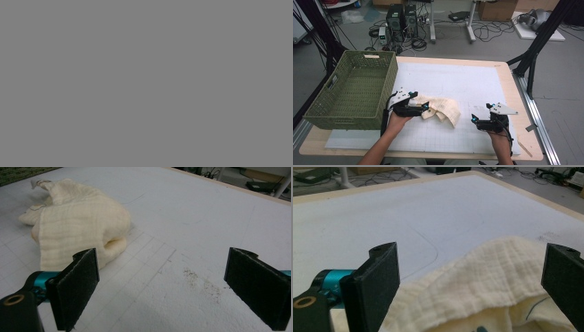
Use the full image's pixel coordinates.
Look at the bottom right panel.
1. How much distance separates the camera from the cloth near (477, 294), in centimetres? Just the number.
15.9
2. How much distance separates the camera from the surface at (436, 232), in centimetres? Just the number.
29.5
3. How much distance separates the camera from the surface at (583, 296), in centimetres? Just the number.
6.7
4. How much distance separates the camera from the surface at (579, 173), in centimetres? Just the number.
270.7
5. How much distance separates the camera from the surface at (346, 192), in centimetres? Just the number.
38.0
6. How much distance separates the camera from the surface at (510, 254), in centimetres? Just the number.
18.2
